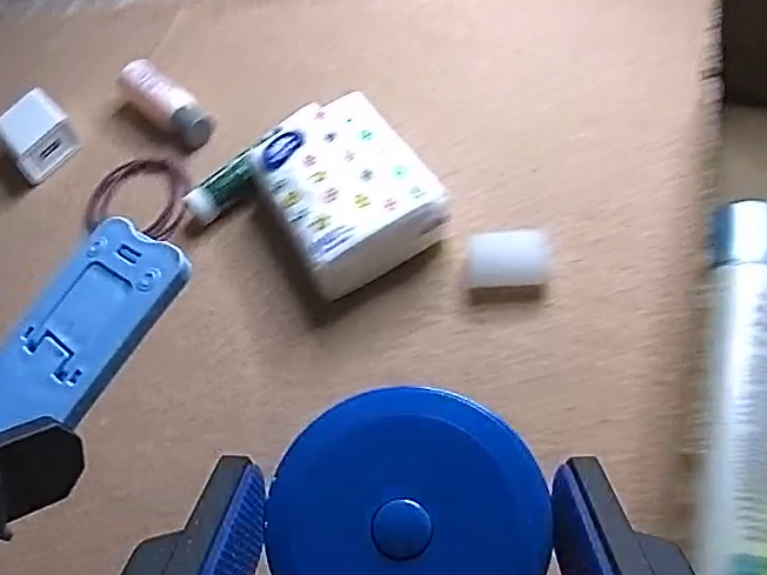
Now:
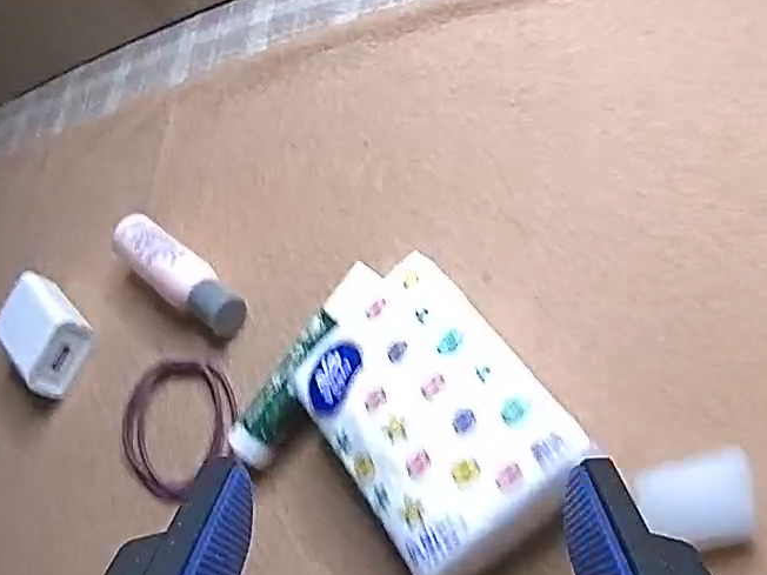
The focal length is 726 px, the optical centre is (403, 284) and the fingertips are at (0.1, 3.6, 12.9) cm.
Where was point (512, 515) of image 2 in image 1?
[392, 230]
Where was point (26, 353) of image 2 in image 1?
[22, 140]
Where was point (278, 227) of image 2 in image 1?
[250, 86]
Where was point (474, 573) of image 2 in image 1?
[352, 282]
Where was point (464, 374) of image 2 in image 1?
[372, 151]
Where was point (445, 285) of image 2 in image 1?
[370, 109]
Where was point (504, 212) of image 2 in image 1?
[413, 96]
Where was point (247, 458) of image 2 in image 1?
[196, 211]
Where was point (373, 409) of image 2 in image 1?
[306, 165]
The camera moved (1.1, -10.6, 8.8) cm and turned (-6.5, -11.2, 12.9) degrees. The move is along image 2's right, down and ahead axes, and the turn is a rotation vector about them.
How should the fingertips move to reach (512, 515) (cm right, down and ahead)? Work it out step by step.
In image 1: (392, 230)
Lens distortion: small
Without the rotation = (392, 230) rotated by (6.5, 11.2, -12.9) degrees = (513, 133)
Parallax in y = 133 - 515 = -382 px
Pixels from centre = 133 - 284 = -151 px
Depth = (focal length * move down - pixels from centre * move ahead) / parallax = (726 * (-10.6) - (-151) * 8.8) / (-382) = (-7695.6 - (-1328.8)) / (-382) = -6366.8 / (-382) = 16.7 cm
Right of the camera: about 2.6 cm
Down from the camera: about 5.6 cm
From the fingertips = (right, down, depth) - fingertips = (2.6, 5.6, 16.7) - (0.1, 3.6, 12.9) = (2.5, 2.0, 3.8) cm
Between the fingers? no
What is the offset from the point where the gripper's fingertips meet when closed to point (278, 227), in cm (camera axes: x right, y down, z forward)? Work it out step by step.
In image 1: (250, 86)
Lens distortion: small
Without the rotation = (250, 86) rotated by (6.5, 11.2, -12.9) degrees = (341, 26)
Parallax in y = 26 - 227 = -201 px
Pixels from centre = 26 - 284 = -258 px
Depth = (focal length * move down - pixels from centre * move ahead) / parallax = (726 * (-10.6) - (-258) * 8.8) / (-201) = (-7695.6 - (-2270.4)) / (-201) = -5425.2 / (-201) = 27.0 cm
Right of the camera = (x - centre x) * depth / focal length = (278 - 403) * 27.0 / 726 = -4.6 cm
Down from the camera = (y - centre y) * depth / focal length = (227 - 284) * 27.0 / 726 = -2.1 cm
From the fingertips = (right, down, depth) - fingertips = (-4.6, -2.1, 27.0) - (0.1, 3.6, 12.9) = (-4.7, -5.7, 14.1) cm
Between the fingers? no
